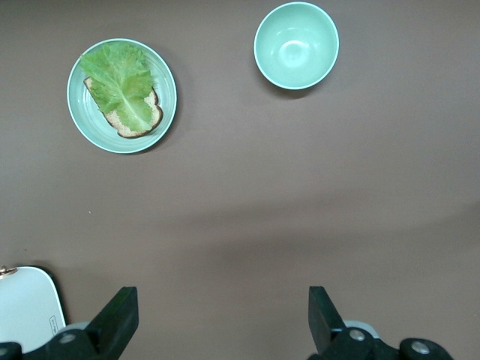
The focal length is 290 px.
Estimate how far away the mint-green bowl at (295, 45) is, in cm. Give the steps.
Real size ≈ 13.5 cm
Edge pixels: (253, 46), (338, 46)
Size in the image = 338 - 253 = 85 px
Depth = focal length × real size / size in the image = 290 × 13.5 / 85 = 46.1 cm
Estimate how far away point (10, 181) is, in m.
0.57
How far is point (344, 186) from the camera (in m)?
0.54
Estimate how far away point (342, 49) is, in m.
0.51
